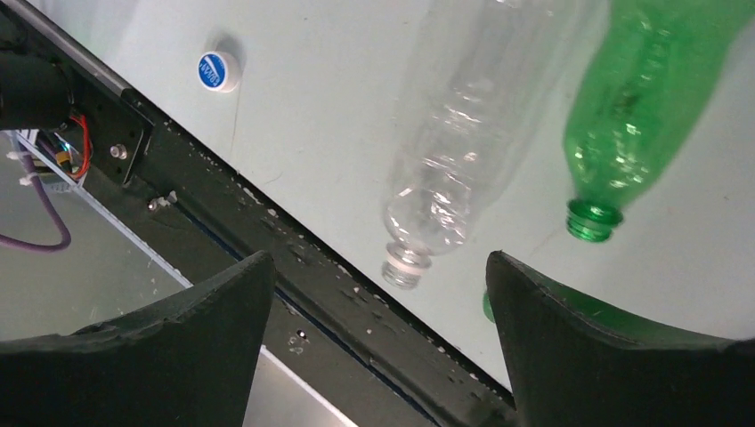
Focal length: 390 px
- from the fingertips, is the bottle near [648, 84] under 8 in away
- Yes.
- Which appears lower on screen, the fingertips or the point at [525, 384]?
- The point at [525, 384].
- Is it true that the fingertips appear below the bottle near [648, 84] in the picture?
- Yes.
